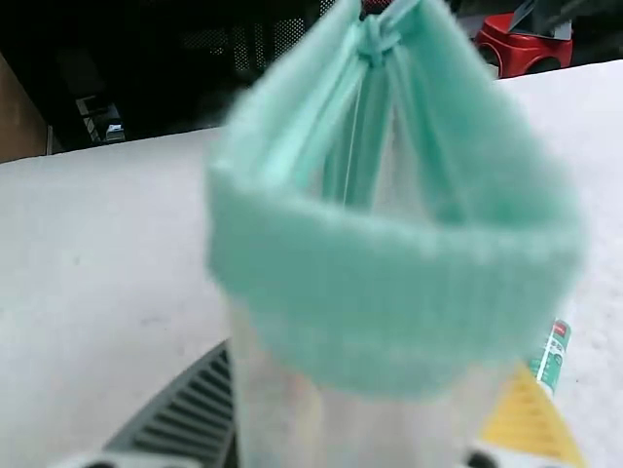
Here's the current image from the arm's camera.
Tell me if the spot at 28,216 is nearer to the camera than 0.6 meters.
Yep
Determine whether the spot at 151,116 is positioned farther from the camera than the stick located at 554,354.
Yep
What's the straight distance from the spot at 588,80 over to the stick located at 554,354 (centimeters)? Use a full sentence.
The actual distance between the spot at 588,80 and the stick located at 554,354 is close to 43.3 centimeters.
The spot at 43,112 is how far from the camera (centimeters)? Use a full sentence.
From where the picture was taken, the spot at 43,112 is about 134.0 centimeters away.
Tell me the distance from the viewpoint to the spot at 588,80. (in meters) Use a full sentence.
In camera coordinates, the spot at 588,80 has a depth of 0.541 meters.
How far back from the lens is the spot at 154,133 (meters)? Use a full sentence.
Relative to the camera, the spot at 154,133 sits at a depth of 0.643 meters.
